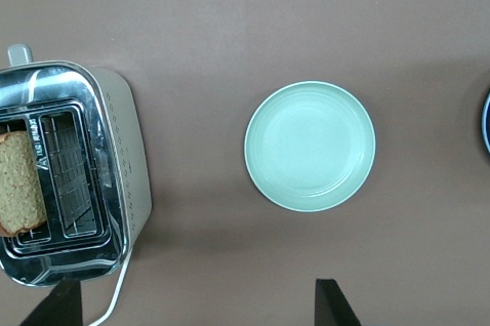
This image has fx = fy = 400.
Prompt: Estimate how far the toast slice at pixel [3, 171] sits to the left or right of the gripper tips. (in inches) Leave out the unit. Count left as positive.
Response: 8.6

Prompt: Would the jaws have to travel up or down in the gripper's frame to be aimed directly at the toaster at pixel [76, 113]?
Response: up

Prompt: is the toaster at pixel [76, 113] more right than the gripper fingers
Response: nope

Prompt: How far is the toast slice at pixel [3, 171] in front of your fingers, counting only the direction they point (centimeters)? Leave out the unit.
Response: 24.4

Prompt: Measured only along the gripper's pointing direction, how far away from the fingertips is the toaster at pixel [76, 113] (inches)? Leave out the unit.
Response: 10.5

